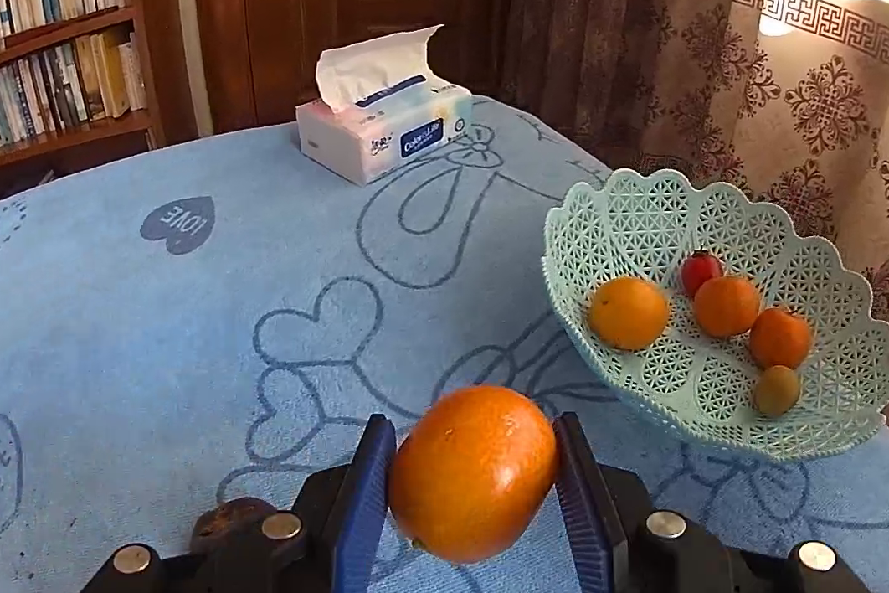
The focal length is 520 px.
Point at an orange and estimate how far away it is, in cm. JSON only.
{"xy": [475, 474], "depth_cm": 9.7}
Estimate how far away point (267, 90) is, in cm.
119.7
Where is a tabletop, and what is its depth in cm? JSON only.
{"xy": [144, 347], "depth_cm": 25.1}
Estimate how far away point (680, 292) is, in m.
0.313
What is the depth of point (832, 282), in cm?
27.4
